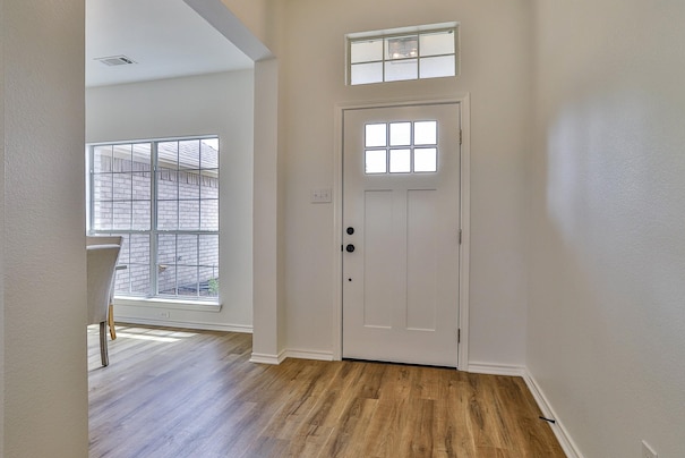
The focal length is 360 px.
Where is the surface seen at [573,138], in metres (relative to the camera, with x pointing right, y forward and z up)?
(1.12, 1.76, 0.44)

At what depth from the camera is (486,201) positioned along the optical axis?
2.68 meters

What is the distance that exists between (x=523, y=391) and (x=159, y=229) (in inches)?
153

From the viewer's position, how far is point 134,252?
419 cm

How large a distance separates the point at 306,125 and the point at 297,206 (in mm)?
682

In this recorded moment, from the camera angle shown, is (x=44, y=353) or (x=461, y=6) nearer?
(x=44, y=353)

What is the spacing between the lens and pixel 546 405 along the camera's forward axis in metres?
2.12

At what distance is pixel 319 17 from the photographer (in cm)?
291

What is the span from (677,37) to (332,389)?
7.78ft

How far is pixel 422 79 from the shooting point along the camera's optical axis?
9.05 ft

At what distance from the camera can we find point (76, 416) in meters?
1.27

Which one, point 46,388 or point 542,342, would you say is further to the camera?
point 542,342

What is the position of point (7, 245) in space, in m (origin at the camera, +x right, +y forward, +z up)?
(-0.98, 1.03, -0.05)

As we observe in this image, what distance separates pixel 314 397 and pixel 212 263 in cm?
220

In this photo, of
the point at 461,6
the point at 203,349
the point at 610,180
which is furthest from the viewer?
the point at 203,349

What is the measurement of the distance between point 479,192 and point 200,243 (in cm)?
296

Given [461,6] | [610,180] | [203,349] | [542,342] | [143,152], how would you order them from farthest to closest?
[143,152], [203,349], [461,6], [542,342], [610,180]

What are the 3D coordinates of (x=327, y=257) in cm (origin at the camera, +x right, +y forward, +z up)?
(-12, 295, -24)

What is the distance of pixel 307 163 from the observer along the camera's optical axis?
297 centimetres

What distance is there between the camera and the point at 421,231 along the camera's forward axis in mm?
2794

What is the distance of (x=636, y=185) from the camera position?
48.0 inches

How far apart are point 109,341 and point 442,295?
313 cm
